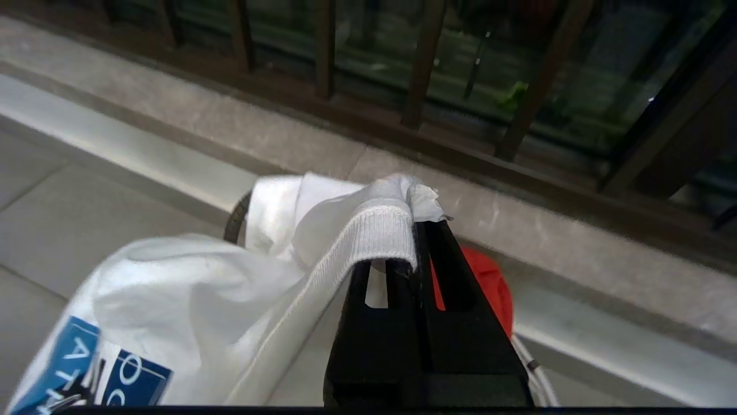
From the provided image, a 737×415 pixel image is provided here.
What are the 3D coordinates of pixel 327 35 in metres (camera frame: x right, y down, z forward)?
(-0.052, -0.207, 0.455)

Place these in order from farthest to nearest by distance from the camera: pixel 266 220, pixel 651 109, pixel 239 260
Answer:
pixel 651 109
pixel 266 220
pixel 239 260

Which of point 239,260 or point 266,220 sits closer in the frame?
point 239,260

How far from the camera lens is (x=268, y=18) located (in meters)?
0.51

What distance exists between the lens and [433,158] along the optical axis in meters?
0.51

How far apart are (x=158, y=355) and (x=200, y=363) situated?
1.11 inches

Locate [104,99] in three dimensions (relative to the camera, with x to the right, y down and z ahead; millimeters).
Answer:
(-405, -162, 567)

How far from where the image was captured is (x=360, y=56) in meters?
0.50

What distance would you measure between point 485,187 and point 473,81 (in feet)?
0.45

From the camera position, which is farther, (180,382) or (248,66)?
(248,66)

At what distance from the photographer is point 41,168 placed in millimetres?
803

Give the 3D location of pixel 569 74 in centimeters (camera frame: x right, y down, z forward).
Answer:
(22.3, -14.8, 41.8)

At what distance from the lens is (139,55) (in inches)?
23.57

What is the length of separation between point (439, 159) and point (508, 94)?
0.378 feet

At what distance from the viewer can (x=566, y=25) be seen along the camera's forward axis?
35.2 centimetres

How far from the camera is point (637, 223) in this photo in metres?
0.45

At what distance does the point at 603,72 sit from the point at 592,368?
1.411ft

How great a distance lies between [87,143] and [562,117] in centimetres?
85.4

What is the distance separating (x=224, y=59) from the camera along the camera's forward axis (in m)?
0.56

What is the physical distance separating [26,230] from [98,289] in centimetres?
66.6

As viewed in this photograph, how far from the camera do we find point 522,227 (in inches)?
18.68

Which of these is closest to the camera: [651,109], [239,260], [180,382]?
[180,382]

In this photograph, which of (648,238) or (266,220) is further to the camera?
(648,238)
